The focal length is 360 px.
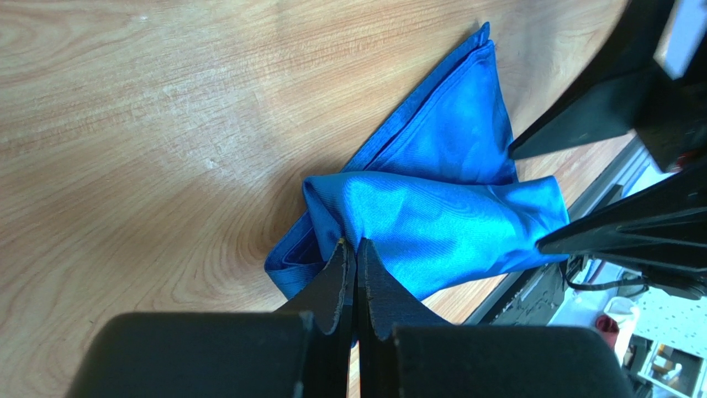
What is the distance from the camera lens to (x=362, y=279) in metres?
0.098

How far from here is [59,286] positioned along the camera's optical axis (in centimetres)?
10.4

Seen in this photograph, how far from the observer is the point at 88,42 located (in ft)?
0.309

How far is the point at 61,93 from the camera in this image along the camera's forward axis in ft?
0.305

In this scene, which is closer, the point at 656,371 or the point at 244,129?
the point at 244,129

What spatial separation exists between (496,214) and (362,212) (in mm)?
96

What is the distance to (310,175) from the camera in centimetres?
15.4

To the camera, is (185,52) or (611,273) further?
(611,273)

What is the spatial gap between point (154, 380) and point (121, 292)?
0.350 feet

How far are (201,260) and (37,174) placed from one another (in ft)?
0.178

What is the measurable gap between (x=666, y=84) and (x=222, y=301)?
250 mm

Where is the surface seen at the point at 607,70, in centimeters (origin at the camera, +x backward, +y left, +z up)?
(-19.3, -13.6, 7.2)

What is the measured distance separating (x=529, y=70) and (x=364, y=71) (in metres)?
0.166

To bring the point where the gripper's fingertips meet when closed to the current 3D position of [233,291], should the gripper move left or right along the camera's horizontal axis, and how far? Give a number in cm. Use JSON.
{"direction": "left", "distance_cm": 5.0}

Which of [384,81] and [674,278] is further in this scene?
[674,278]

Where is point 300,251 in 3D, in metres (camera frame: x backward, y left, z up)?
(-0.156, 0.025, -0.021)

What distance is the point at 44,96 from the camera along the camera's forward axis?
3.59 inches

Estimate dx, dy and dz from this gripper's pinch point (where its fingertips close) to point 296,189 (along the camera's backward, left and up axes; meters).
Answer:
(-0.003, 0.025, 0.024)

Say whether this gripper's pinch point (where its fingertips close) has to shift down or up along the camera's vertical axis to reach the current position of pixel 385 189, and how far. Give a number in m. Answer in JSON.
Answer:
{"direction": "up", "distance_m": 0.024}

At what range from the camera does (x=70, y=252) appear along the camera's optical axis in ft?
0.341

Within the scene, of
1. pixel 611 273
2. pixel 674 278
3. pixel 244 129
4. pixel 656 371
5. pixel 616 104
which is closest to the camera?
pixel 244 129

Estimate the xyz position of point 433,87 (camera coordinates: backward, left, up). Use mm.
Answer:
(-192, -40, 62)

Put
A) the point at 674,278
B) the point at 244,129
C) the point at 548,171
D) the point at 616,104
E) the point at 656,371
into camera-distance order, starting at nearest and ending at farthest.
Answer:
the point at 244,129
the point at 616,104
the point at 548,171
the point at 674,278
the point at 656,371

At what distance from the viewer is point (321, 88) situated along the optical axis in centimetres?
14.7

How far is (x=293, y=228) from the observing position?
15.3 centimetres

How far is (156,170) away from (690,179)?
21.0 cm

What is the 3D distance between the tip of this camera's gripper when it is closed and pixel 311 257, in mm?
24
